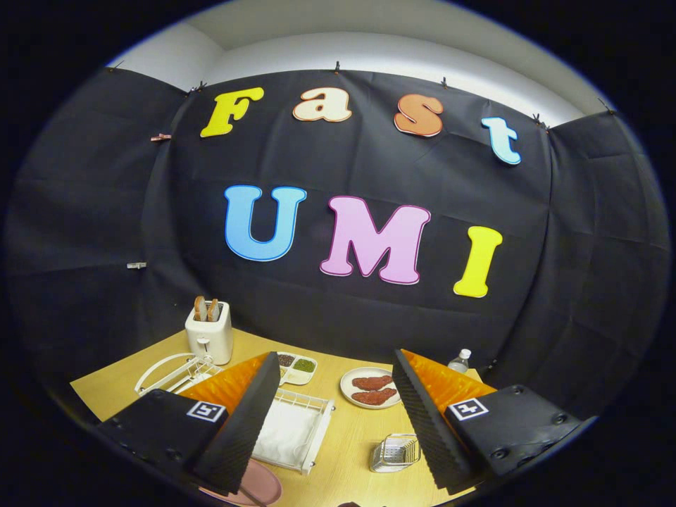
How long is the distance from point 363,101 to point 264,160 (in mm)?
475

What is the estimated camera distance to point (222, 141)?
78.9 cm

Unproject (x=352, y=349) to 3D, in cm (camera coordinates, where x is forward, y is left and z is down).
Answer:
(81.7, -5.5, 42.3)

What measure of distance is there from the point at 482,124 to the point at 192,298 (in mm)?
1534

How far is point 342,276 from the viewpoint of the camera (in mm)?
796

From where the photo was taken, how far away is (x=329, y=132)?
748 mm

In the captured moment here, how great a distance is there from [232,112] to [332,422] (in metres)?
1.35

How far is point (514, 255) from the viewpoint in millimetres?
730

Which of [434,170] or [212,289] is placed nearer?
[434,170]

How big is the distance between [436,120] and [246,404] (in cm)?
102.2

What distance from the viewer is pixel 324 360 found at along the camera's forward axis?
0.69 metres

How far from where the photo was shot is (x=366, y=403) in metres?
0.48

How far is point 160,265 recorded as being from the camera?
2.657 ft

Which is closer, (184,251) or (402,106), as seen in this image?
(402,106)

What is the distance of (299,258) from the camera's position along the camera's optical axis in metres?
0.80

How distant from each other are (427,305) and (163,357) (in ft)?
3.08

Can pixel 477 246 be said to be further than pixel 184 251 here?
No

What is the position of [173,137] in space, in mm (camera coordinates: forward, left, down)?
(800, 835, -690)

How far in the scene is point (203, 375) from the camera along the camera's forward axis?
1.539 feet

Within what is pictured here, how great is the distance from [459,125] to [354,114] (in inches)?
16.58

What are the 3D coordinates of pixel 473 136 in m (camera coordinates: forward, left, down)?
(0.689, -0.536, -0.545)
